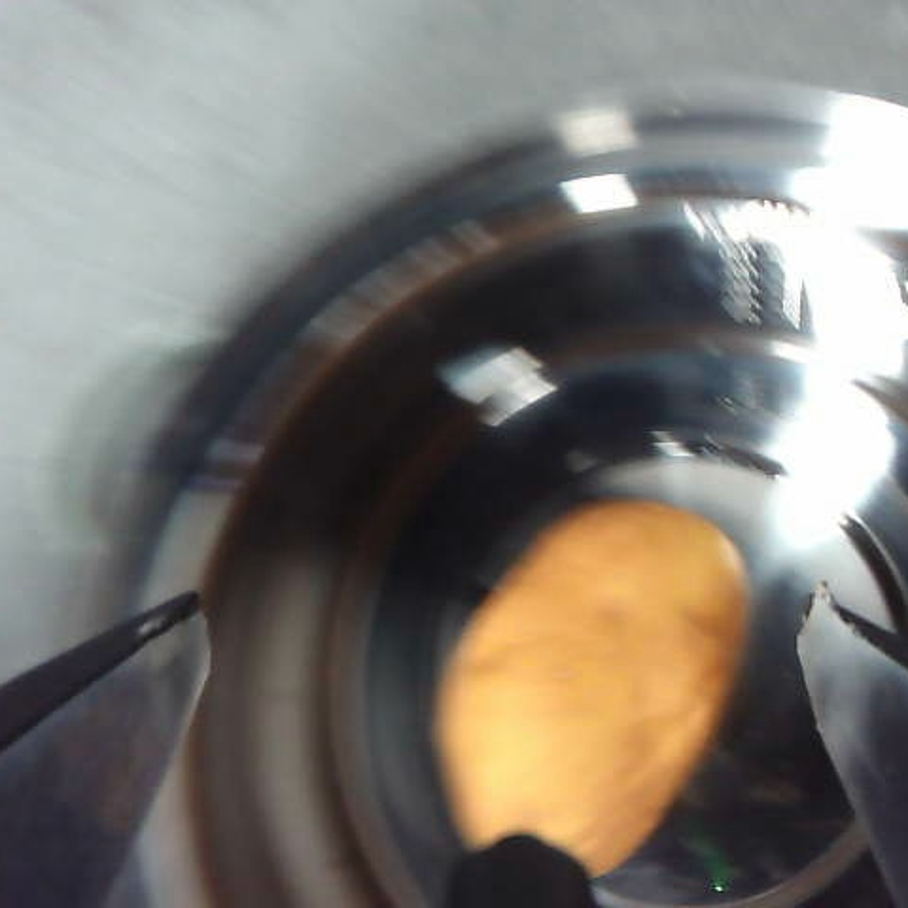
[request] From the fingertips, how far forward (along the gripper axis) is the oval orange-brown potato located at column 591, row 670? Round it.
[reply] 0.04 m.
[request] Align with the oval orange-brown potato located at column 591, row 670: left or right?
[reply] Right.
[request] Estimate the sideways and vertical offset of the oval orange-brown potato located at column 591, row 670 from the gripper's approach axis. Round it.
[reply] Right 0.02 m / down 0.04 m.
